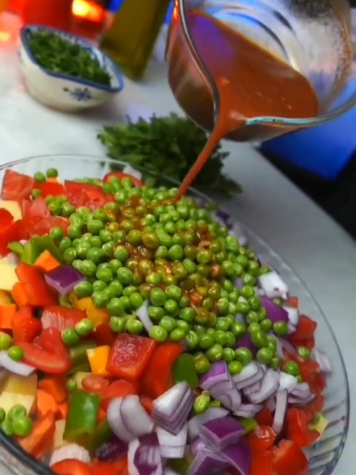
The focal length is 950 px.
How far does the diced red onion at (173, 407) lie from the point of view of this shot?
About 51.4 cm.
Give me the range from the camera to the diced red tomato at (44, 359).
About 52.1 cm.
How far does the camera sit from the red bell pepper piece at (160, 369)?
About 52.9 cm.
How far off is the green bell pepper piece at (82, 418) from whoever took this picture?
About 50.4 cm.
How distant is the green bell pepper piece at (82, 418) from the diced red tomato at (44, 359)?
About 4.0 cm.
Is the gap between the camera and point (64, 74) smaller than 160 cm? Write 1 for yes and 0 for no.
1
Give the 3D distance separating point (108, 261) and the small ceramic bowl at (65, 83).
About 27.1 cm.
